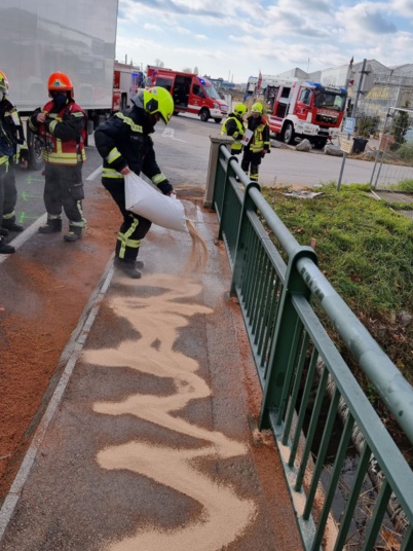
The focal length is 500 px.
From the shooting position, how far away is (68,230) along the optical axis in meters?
6.59

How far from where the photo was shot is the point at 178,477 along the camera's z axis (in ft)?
7.88

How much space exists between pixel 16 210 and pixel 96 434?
555cm

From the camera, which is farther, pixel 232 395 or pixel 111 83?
pixel 111 83

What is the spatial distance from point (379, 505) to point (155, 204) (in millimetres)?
3652

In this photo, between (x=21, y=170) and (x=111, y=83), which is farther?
(x=111, y=83)

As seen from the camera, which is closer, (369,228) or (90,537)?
(90,537)

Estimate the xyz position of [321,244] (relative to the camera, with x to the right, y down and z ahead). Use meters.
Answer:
(1.84, -0.50, 8.11)

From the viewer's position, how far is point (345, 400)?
1.61m

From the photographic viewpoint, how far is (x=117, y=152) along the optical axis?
181 inches

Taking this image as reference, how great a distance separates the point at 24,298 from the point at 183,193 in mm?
5487

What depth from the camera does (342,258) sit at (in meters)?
7.84

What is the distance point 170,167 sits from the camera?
12.9m

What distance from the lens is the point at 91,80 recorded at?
13449mm

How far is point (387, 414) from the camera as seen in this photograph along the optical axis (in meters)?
5.71

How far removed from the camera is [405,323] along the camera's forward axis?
23.2ft

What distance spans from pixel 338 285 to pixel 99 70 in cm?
1028

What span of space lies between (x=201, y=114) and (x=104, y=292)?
2836cm

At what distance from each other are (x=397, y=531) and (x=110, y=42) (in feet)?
49.3

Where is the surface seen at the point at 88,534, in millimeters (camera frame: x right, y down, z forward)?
(-491, 1078, 2023)

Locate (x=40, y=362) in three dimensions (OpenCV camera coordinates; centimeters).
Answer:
(-118, 62, 350)

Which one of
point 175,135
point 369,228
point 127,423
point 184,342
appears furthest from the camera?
point 175,135

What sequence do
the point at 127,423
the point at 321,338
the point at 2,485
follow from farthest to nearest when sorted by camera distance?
the point at 127,423
the point at 2,485
the point at 321,338
